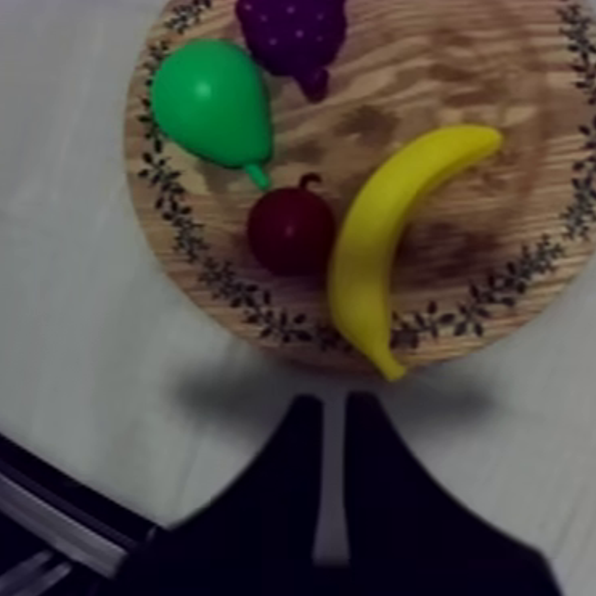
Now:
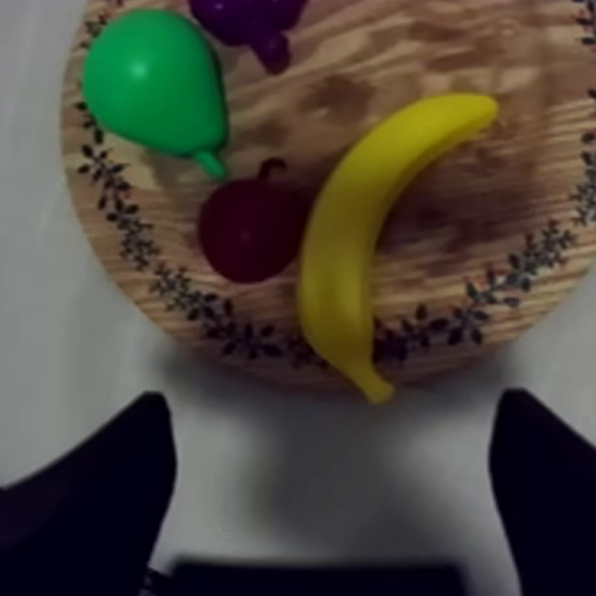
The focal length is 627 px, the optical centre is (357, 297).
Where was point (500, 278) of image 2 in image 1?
[499, 281]
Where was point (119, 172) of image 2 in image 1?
[176, 178]
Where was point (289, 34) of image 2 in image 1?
[329, 69]
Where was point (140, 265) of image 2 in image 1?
[191, 259]
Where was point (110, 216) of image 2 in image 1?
[165, 215]
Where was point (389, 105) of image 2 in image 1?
[411, 133]
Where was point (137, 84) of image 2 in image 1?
[201, 102]
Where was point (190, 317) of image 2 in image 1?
[233, 304]
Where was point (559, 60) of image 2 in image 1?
[555, 100]
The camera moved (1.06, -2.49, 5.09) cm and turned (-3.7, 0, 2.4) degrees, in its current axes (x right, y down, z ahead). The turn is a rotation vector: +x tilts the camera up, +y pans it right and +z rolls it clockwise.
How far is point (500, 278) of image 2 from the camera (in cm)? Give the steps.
Match in image 1: (499, 281)
Lens distortion: small
With the camera's turn undone = (499, 281) rotated by (3.7, 0, -2.4) degrees = (498, 234)
Shift in y = 234 − 278 = -44 px
Pixels from centre = 234 − 297 = -63 px
Depth = (focal length × move down − pixels from centre × move ahead) ÷ shift = (627 × (-2.49) − (-63) × 5.09) ÷ (-44) = (-1561.23 − (-320.67)) ÷ (-44) = -1240.56 ÷ (-44) = 28.2 cm
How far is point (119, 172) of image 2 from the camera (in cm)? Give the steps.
Match in image 1: (176, 178)
Lens distortion: too large to triangulate
Depth by eye ≈ 30.7 cm
